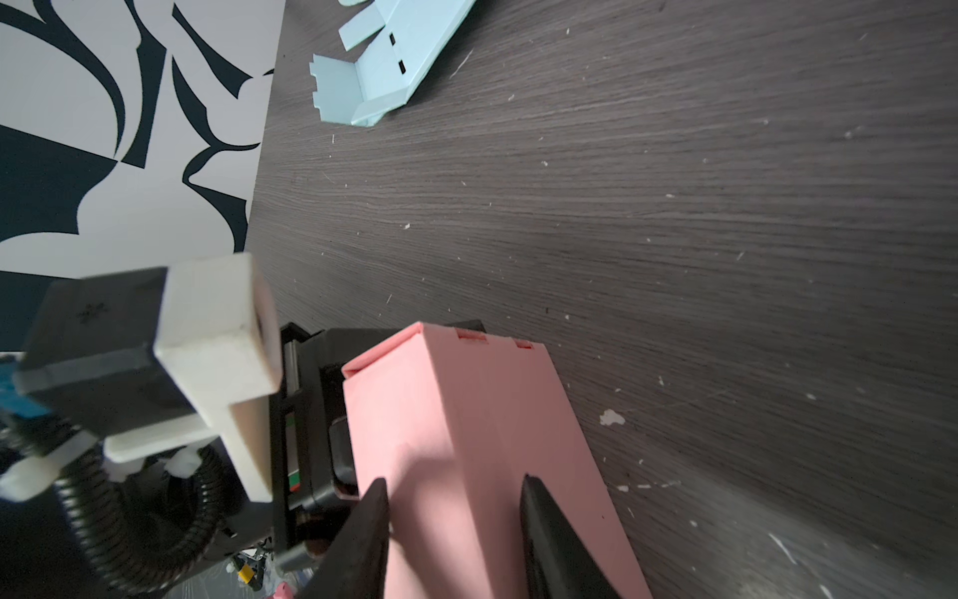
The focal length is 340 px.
Prompt: fingertips to the pink box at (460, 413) under 34mm?
Response: yes

